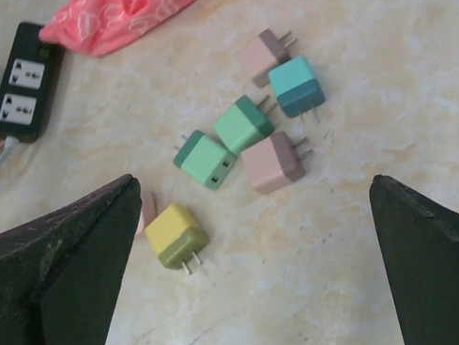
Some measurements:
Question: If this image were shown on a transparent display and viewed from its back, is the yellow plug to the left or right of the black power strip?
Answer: left

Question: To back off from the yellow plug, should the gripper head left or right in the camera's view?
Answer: right

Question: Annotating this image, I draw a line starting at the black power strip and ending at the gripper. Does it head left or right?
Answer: right

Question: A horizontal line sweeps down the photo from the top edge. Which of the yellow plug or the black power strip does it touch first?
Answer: the black power strip

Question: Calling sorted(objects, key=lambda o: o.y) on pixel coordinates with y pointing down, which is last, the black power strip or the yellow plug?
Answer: the yellow plug

